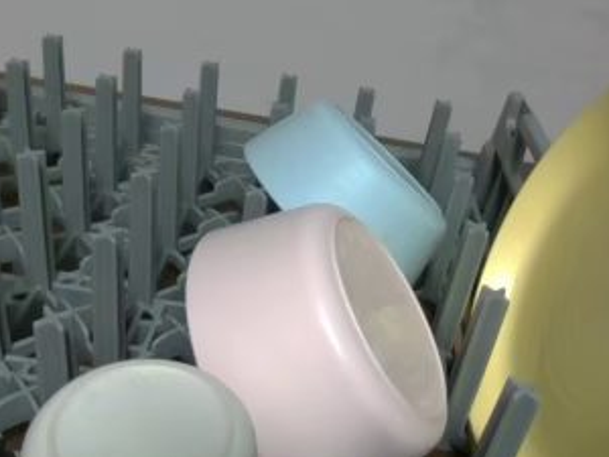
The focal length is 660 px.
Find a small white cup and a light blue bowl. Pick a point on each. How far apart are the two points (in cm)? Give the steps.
Small white cup: pixel (141, 437), depth ≈ 16.7 cm
Light blue bowl: pixel (319, 163), depth ≈ 30.8 cm
Offset across the image ≈ 9.5 cm
Depth offset = 30.8 − 16.7 = 14.1 cm
Total distance = √(offset across the image² + depth offset²) = √(9.5² + 14.1²) = 17.0 cm
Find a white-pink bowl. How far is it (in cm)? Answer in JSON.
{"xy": [307, 321], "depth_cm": 20.7}
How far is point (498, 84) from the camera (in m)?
0.59
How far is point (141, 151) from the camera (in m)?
0.48
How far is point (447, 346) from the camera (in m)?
0.35
